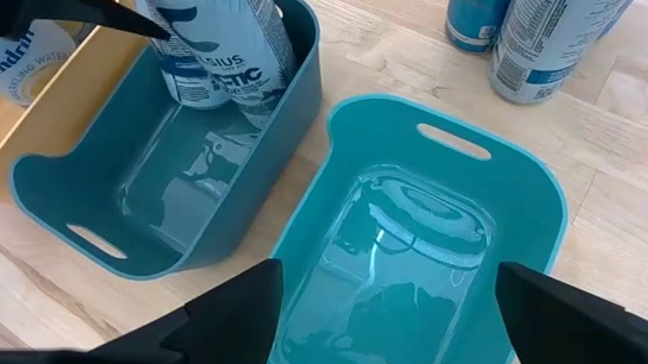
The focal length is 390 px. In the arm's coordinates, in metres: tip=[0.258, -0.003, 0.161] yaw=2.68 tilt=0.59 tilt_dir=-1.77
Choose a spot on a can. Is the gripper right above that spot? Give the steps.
Can: pixel (556, 23)
Spot straight below the gripper: (411, 282)
Error right in the image ≈ 0.086 m
Error up in the image ≈ 0.139 m
Image right, in the arm's axes = (cos(yaw), sin(yaw)) = (cos(2.68), sin(2.68)) = (-0.895, 0.445)
Image up, in the arm's axes = (-sin(yaw), cos(yaw)) = (-0.445, -0.895)
Move = error right · image right + error up · image up = 0.086 · (-0.895, 0.445) + 0.139 · (-0.445, -0.895) = (-0.139, -0.086) m
Goal = tip + move = (0.258, -0.003) + (-0.139, -0.086) = (0.119, -0.089) m
Length of the move = √((-0.139)² + (-0.086)²) = 0.163 m
Lined up (within 0.02 m)? 0.163 ≥ 0.02, so no
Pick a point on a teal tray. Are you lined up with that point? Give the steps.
Teal tray: pixel (156, 189)
Spot straight below the gripper: (411, 282)
Error right in the image ≈ -0.204 m
Error up in the image ≈ 0.074 m
Image right, in the arm's axes = (cos(yaw), sin(yaw)) = (cos(2.68), sin(2.68)) = (-0.895, 0.445)
Image up, in the arm's axes = (-sin(yaw), cos(yaw)) = (-0.445, -0.895)
Move = error right · image right + error up · image up = -0.204 · (-0.895, 0.445) + 0.074 · (-0.445, -0.895) = (0.150, -0.157) m
Goal = tip + move = (0.258, -0.003) + (0.150, -0.157) = (0.408, -0.160) m
Length of the move = √(0.150² + (-0.157)²) = 0.217 m
Lined up (within 0.02 m)? 0.217 ≥ 0.02, so no
